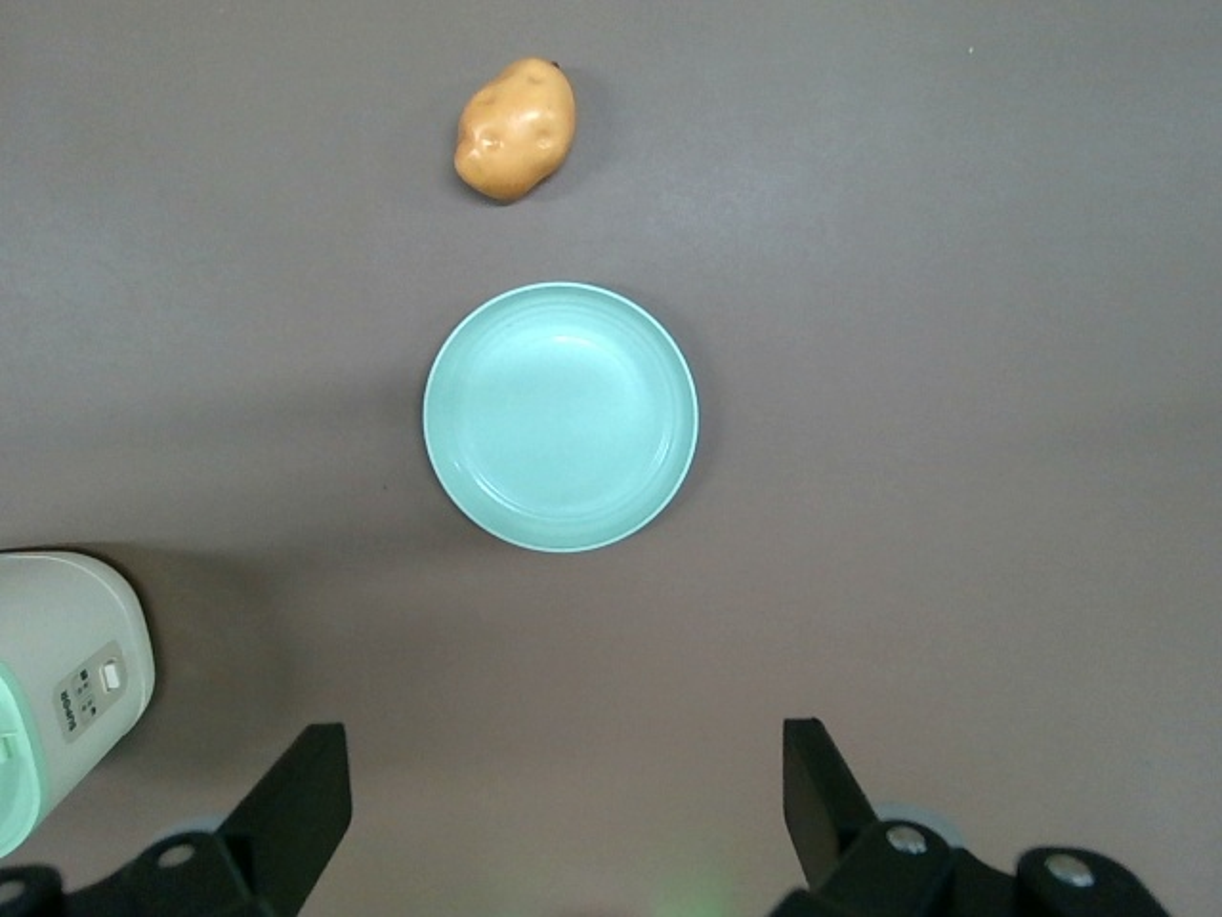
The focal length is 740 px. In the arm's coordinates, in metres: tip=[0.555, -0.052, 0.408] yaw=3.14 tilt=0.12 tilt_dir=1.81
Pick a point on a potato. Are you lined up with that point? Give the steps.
Potato: pixel (520, 123)
Spot straight below the gripper: (593, 401)
Offset right in the picture ≈ -0.040 m
Offset up in the picture ≈ 0.187 m
Picture right, in the arm's axes = (cos(yaw), sin(yaw)) = (cos(3.14), sin(3.14)) = (-1.000, 0.002)
Picture up, in the arm's axes = (-sin(yaw), cos(yaw)) = (-0.002, -1.000)
Move = offset right × picture right + offset up × picture up = -0.040 × (-1.000, 0.002) + 0.187 × (-0.002, -1.000) = (0.040, -0.187) m
Goal = tip + move = (0.555, -0.052) + (0.040, -0.187) = (0.595, -0.239) m
Length of the move = √(0.040² + (-0.187)²) = 0.191 m
Lined up (within 0.02 m)? 0.191 ≥ 0.02, so no
